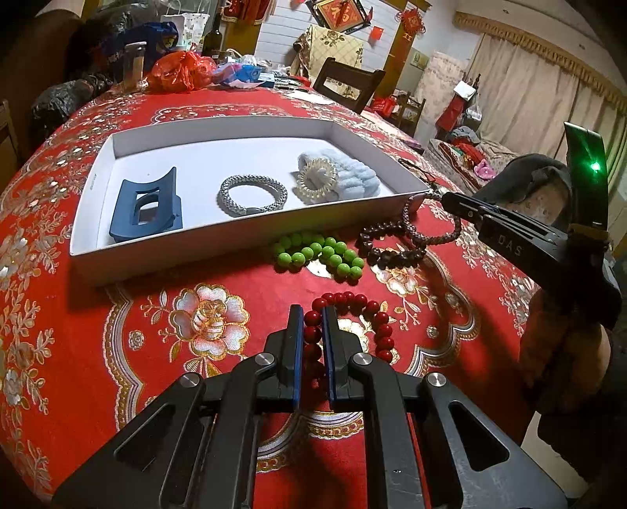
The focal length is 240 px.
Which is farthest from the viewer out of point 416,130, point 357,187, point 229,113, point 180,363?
point 416,130

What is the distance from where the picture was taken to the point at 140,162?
0.688 feet

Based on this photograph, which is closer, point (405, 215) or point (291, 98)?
point (405, 215)

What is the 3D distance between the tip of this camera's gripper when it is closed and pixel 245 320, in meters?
0.037

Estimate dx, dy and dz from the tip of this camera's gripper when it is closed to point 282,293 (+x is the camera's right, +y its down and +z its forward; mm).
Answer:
(-17, -11, 20)

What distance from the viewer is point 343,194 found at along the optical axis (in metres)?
0.204

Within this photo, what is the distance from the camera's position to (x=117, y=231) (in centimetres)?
11.4

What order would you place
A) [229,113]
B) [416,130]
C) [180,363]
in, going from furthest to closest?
1. [416,130]
2. [229,113]
3. [180,363]

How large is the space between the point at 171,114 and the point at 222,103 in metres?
0.130

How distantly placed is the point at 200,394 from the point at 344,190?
7.40 inches

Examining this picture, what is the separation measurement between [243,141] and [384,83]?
139.64 inches

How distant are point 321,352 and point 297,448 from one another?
53 mm

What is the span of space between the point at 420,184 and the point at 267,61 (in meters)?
1.071

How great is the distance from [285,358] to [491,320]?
21.5cm

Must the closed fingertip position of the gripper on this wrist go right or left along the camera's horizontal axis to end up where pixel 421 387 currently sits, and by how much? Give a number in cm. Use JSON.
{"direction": "right", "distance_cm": 3.6}

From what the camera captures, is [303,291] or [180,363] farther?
[303,291]

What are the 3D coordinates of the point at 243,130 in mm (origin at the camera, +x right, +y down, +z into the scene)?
(-92, -174, 291)

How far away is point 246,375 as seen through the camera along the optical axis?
67 mm

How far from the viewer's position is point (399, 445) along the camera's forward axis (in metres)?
0.040

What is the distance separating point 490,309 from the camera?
0.629 feet

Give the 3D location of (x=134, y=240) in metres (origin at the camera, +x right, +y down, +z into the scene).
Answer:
(-0.095, -0.009, 0.105)

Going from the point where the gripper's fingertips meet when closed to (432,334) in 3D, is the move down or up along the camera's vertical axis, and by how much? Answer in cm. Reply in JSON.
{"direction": "down", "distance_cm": 2.3}

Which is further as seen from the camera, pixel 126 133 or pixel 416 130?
pixel 416 130

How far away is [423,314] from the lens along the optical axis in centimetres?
16.7

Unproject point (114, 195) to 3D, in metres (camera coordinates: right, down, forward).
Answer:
(-0.185, -0.058, 0.168)

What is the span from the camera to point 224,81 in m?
0.541

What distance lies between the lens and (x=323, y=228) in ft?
0.636
